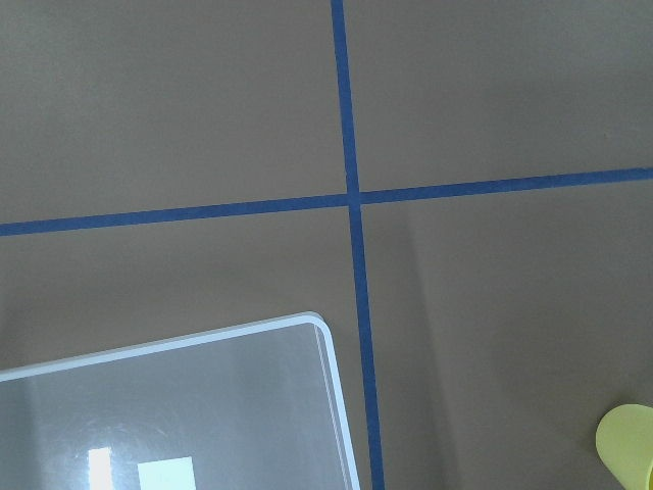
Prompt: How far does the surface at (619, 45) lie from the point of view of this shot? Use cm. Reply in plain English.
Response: The estimated depth of the surface at (619, 45) from the camera is 38.1 cm.

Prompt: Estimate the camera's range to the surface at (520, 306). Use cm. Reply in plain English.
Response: Measured from the camera, the surface at (520, 306) is 38.0 cm away.

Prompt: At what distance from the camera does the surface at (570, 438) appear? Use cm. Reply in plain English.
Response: The range from the camera to the surface at (570, 438) is 37.8 cm.

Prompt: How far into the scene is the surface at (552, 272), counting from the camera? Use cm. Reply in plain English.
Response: From where the picture was taken, the surface at (552, 272) is about 38.0 cm away.

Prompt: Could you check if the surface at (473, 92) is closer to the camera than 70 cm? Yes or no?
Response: Yes

